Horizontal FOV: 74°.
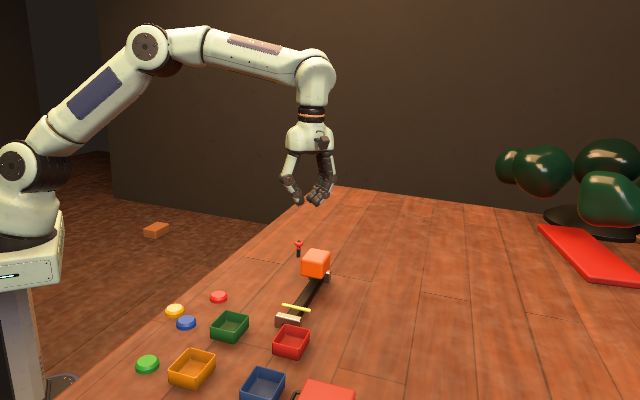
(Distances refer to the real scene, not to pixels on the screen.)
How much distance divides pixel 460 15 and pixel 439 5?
0.158 meters

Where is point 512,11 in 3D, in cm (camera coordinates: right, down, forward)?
(125.7, -123.1, 275.5)

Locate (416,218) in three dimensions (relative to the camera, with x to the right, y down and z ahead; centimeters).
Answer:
(38.7, 7.4, 169.1)

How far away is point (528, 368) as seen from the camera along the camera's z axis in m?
0.853

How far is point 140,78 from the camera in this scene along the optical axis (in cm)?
92.8

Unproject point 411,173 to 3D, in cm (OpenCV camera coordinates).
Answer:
(70.1, -20.3, 323.3)

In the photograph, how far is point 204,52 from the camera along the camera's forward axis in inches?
35.25

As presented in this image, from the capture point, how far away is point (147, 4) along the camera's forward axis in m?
3.490

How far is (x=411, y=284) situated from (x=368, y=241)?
0.300 m

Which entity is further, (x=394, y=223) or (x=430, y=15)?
(x=430, y=15)

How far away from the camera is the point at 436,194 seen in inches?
126.82

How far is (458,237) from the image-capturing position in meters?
1.521

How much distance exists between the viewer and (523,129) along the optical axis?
9.596ft

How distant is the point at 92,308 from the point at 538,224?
228.1cm

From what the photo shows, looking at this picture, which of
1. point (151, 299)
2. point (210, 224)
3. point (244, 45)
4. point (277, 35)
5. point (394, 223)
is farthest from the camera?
point (210, 224)

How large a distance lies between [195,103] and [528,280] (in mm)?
3095

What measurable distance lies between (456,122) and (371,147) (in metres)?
0.646

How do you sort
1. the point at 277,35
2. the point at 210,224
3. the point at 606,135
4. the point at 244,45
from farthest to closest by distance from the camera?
the point at 210,224 → the point at 277,35 → the point at 606,135 → the point at 244,45

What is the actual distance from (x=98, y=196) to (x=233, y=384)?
398.0 cm

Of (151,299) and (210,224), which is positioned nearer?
(151,299)

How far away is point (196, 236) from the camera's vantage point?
3.378 meters

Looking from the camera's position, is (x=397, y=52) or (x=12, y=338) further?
(x=397, y=52)

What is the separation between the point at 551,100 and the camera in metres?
2.828
